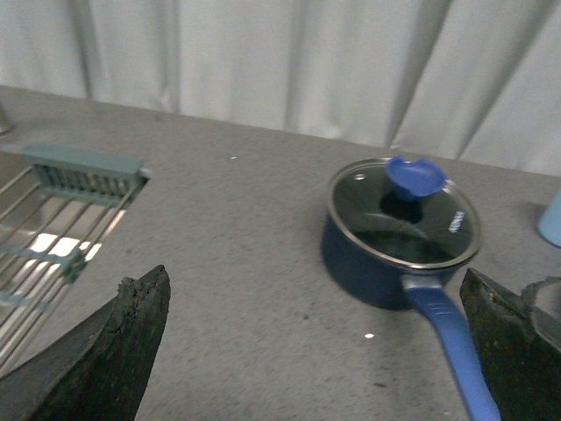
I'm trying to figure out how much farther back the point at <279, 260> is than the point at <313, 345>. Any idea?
75 millimetres.
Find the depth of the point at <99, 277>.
Approximately 397 millimetres.
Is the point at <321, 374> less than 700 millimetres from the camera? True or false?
true
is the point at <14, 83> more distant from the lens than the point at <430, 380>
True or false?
true
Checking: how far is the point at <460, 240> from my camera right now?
The depth is 358 millimetres.
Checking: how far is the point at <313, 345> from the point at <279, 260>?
Looks like 113 millimetres.
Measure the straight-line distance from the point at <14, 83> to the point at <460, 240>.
Around 848 millimetres.
